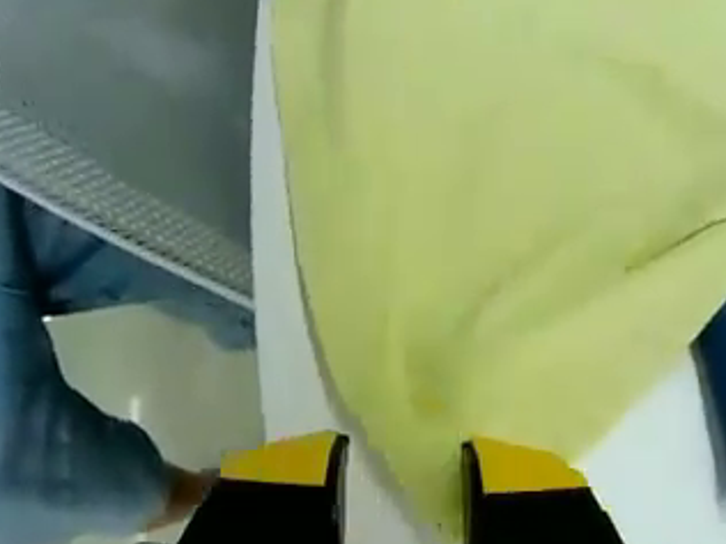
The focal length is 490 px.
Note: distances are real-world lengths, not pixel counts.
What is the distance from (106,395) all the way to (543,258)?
118.0 centimetres

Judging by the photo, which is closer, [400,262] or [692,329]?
[692,329]

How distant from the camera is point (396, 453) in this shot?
13.8cm

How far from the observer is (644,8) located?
214mm

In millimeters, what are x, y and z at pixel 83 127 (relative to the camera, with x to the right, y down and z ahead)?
(-110, -53, 161)

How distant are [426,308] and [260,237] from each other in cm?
7.9

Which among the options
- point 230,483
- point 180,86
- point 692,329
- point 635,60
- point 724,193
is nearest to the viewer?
point 230,483

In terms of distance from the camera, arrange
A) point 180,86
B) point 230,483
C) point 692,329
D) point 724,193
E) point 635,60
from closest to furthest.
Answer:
1. point 230,483
2. point 692,329
3. point 724,193
4. point 635,60
5. point 180,86

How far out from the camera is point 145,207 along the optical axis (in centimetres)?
16.8

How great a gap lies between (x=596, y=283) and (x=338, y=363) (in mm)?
89

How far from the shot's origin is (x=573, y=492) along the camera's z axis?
85 mm

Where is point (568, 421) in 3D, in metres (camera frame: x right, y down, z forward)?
(0.060, 0.046, 0.131)

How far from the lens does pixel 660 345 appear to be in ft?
0.43

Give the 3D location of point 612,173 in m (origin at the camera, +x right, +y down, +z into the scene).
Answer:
(0.097, -0.037, 0.169)

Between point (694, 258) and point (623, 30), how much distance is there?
14.4 cm

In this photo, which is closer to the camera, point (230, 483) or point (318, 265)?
point (230, 483)

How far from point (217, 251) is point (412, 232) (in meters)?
0.08

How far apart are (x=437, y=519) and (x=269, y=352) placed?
83mm

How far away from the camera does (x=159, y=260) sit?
0.18 meters

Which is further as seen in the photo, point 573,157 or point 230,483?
point 573,157

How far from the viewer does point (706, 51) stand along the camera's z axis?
0.19 metres

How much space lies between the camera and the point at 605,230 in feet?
0.52

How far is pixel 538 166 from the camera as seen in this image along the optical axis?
179 mm
